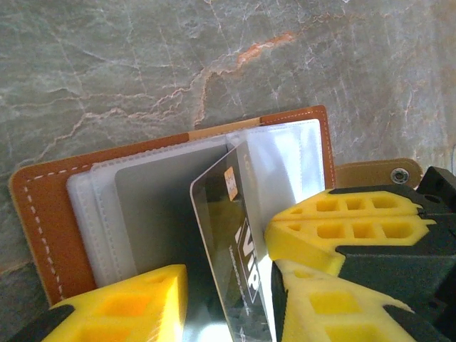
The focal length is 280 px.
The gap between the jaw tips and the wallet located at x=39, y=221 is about six centimetres.
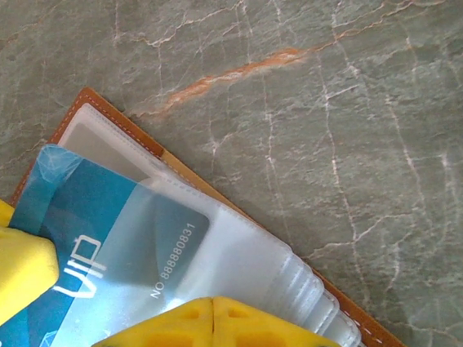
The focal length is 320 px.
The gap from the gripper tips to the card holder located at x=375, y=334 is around four centimetres.
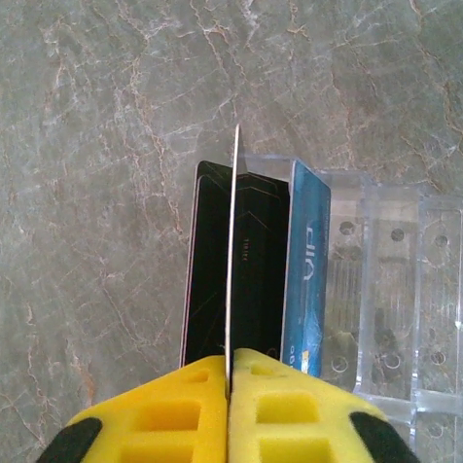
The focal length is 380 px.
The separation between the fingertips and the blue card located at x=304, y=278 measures six centimetres.
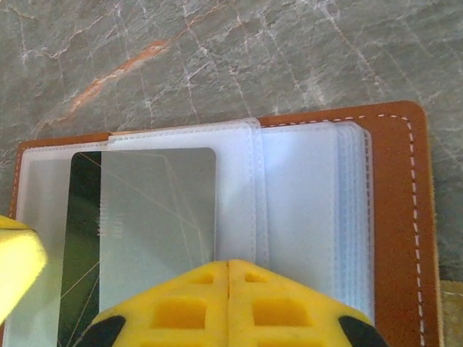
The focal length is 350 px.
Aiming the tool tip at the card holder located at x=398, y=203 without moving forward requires four centimetres right and three centimetres up.
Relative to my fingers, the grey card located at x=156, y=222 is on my left.
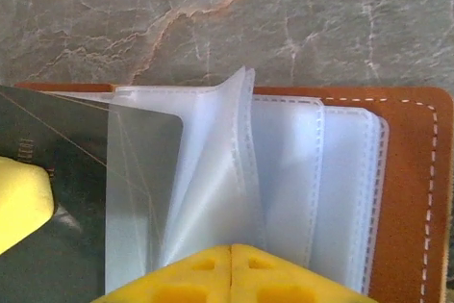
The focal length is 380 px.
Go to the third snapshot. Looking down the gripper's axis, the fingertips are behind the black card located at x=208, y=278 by four centimetres.
